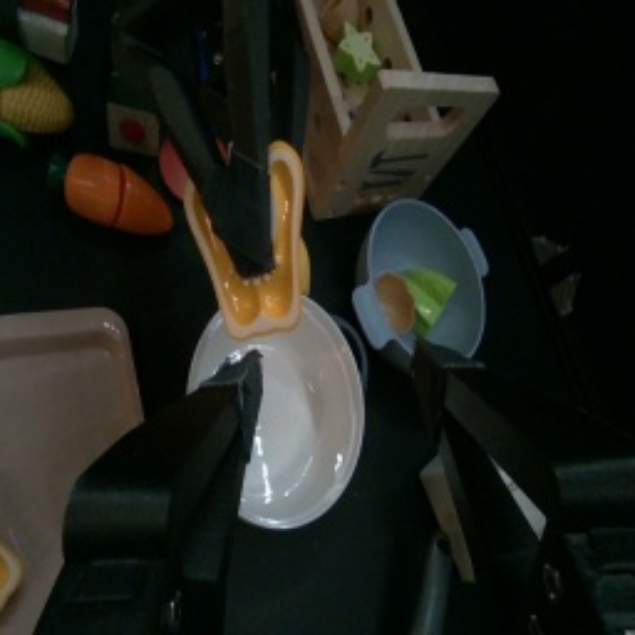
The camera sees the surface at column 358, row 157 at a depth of 0.331 m.
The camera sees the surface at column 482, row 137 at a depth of 0.541 m.
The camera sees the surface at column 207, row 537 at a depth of 0.106 m.
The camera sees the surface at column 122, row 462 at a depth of 0.079 m.
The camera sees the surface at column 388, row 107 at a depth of 0.292 m.
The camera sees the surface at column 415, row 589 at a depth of 0.315 m.
